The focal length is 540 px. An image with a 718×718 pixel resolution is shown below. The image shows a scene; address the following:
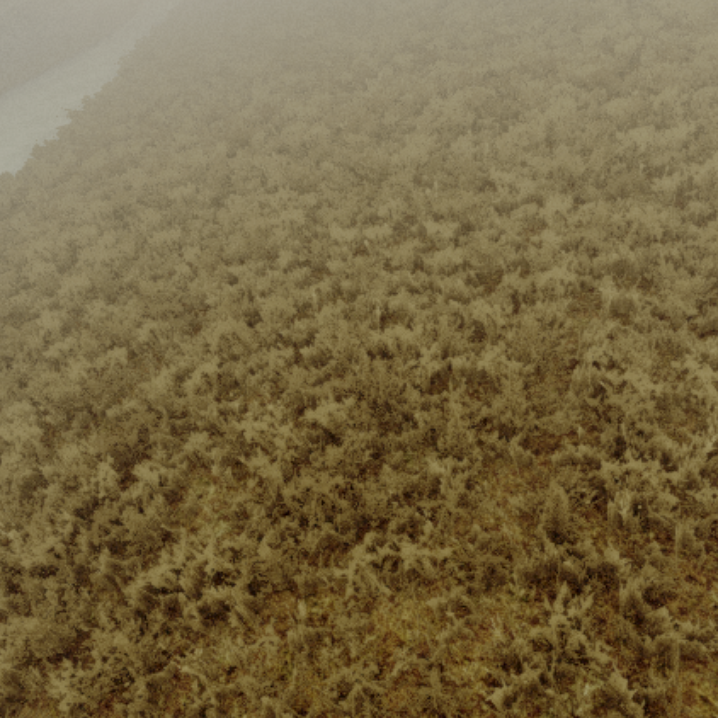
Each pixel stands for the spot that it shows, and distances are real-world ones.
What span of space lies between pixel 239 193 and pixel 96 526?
7835mm

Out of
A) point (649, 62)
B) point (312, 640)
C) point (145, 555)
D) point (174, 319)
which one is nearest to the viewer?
point (312, 640)

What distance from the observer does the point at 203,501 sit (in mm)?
6198

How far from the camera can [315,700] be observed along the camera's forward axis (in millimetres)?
4606

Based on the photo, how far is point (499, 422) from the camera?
5896 mm

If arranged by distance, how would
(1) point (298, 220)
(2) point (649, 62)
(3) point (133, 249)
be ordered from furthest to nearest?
(2) point (649, 62), (3) point (133, 249), (1) point (298, 220)

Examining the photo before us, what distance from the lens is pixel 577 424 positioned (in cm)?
561

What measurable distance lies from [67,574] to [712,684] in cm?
570

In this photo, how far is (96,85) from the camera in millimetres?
26583

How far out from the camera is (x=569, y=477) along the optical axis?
16.4ft

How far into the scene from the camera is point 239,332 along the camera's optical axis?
7.37 m

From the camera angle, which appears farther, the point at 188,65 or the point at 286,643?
the point at 188,65

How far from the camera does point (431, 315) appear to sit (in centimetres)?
682

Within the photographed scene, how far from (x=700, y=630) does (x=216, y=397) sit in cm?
550

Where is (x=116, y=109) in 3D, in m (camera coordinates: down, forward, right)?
(-9.57, 19.42, -9.32)

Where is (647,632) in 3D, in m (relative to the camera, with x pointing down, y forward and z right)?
(1.99, 4.40, 2.10)

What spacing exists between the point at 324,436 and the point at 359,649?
2.18 metres

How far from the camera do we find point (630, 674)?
4.35 meters

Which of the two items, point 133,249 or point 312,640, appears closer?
point 312,640

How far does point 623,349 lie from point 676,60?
8303 millimetres

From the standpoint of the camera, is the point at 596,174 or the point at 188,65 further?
the point at 188,65
